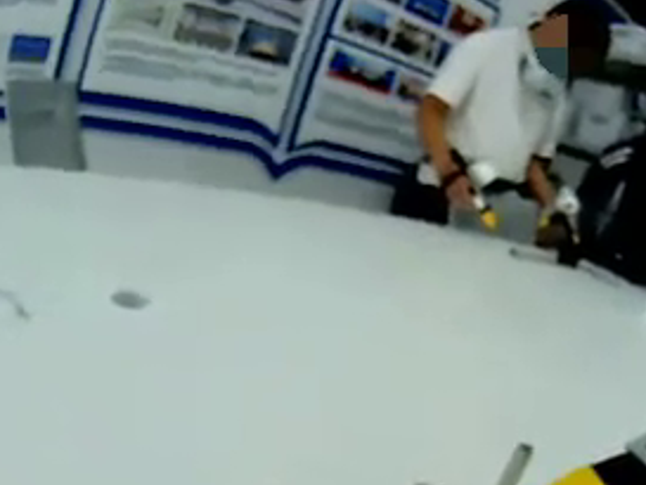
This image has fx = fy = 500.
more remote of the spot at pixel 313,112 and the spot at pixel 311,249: spot at pixel 313,112
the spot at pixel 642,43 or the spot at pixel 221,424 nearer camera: spot at pixel 221,424
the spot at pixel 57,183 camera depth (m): 0.83
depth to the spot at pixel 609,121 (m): 2.37
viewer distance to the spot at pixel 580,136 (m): 2.45
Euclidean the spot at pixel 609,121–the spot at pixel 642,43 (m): 0.50
